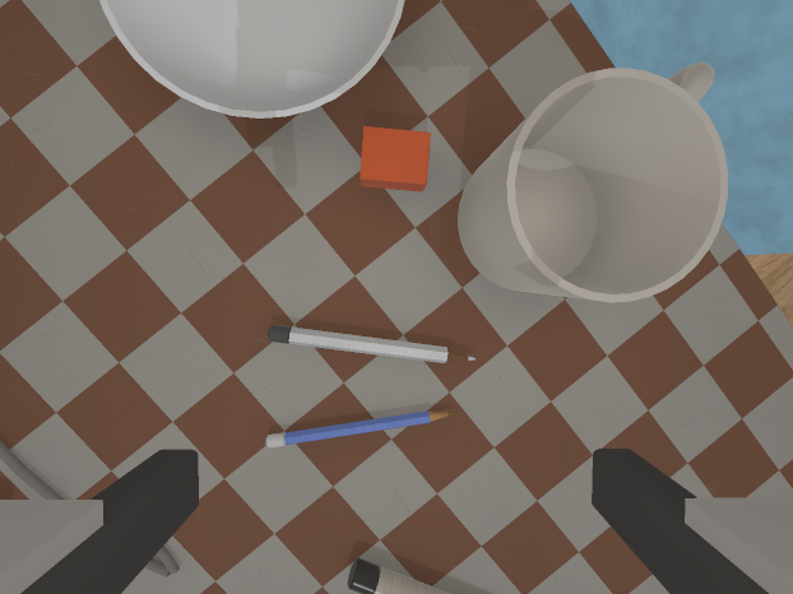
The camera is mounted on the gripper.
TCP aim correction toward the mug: 112mm to the right, 98mm up.
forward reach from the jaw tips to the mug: 113mm.
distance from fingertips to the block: 149mm.
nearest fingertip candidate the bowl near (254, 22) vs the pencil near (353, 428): The pencil.
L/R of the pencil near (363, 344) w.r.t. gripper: Left.
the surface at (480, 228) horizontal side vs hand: Right.
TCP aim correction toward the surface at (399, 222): 2mm to the right, 81mm up.
